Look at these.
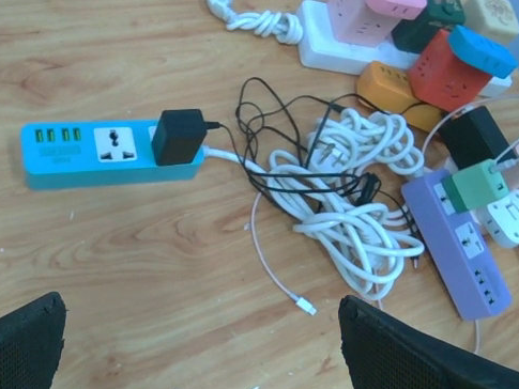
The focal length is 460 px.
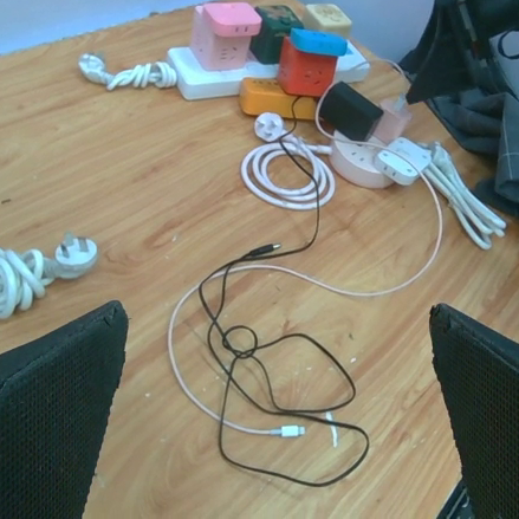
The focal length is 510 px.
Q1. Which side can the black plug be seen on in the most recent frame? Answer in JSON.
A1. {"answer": "right"}

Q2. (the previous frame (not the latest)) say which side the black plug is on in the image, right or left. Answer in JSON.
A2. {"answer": "left"}

